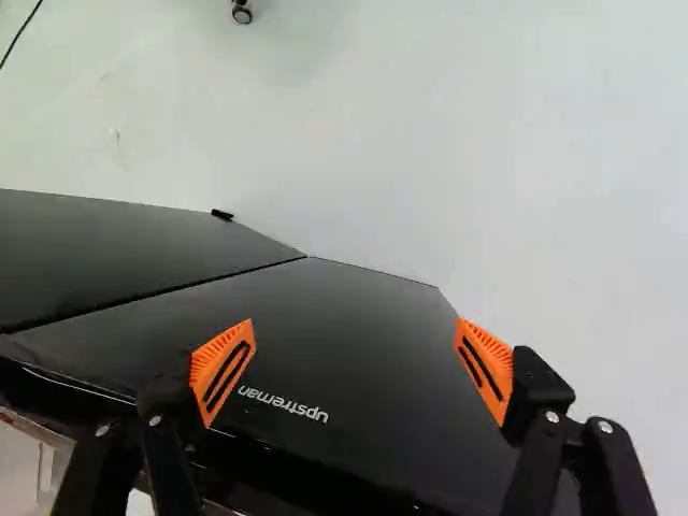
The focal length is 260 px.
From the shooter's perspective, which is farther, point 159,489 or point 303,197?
point 303,197

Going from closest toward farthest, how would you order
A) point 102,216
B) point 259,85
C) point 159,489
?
point 159,489, point 102,216, point 259,85

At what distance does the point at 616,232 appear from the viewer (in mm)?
790

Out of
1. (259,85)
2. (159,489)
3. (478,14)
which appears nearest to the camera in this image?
(159,489)

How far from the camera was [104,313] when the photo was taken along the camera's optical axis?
0.248m

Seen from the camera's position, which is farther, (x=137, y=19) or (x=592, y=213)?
(x=137, y=19)

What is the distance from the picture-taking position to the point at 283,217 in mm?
957

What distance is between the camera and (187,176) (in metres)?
1.003

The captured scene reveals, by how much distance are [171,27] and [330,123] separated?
0.743 m

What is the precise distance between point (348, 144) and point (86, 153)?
1150 mm

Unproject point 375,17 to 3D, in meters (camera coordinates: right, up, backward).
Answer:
(0.070, 0.822, -0.810)

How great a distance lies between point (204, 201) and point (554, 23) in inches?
51.74

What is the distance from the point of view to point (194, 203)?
1.015 meters

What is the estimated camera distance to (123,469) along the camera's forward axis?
0.101 meters

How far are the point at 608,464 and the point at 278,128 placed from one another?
107.7 centimetres

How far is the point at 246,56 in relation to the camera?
0.898m

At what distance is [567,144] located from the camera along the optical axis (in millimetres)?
779

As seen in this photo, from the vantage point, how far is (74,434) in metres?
0.154

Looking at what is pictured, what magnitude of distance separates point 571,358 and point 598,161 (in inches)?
25.01

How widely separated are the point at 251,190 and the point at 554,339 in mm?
1190

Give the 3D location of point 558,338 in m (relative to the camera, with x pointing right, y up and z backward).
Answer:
(0.682, -0.222, -0.849)

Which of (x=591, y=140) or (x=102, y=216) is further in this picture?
(x=591, y=140)

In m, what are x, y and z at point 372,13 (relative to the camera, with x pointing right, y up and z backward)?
(0.059, 0.837, -0.810)
